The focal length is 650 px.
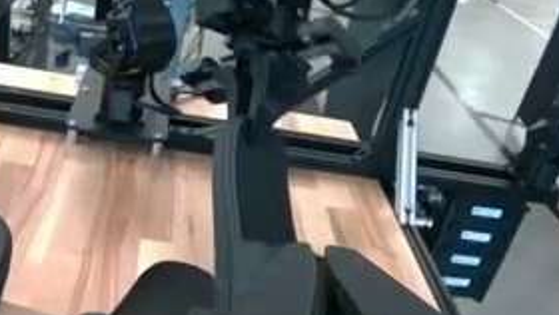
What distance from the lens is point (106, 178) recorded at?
0.740 meters

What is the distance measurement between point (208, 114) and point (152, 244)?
27.4 cm

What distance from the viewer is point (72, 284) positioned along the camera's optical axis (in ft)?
1.887

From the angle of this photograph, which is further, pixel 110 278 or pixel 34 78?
pixel 34 78

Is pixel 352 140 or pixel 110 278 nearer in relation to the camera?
pixel 110 278

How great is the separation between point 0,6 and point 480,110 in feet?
7.860

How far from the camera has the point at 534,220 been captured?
2755 millimetres

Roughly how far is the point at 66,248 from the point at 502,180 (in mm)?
619

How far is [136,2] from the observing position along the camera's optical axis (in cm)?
75.4

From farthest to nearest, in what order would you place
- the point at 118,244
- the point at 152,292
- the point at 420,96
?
the point at 420,96 > the point at 118,244 > the point at 152,292

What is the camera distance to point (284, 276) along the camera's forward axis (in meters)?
0.089

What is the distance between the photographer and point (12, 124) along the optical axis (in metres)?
0.794

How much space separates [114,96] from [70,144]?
0.080 m

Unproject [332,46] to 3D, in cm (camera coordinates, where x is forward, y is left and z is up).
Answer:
(57.5, -4.6, 9.8)

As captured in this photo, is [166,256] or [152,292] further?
[166,256]

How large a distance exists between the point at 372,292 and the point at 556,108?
870 millimetres

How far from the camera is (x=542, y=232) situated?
8.732ft

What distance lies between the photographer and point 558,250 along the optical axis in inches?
101.32

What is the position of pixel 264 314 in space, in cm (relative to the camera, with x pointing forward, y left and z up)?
(7.6, 0.2, -1.8)

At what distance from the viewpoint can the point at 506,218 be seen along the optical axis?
94.1 cm

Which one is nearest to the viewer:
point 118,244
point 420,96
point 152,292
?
point 152,292

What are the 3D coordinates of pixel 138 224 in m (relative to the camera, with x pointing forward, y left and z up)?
(0.678, 0.148, -0.071)

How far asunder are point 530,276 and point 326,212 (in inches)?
71.71
